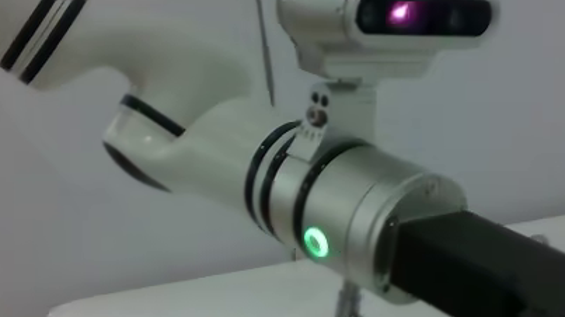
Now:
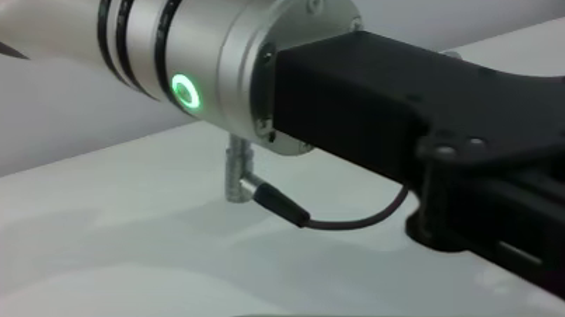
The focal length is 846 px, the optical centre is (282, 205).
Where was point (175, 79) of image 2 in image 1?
[309, 231]
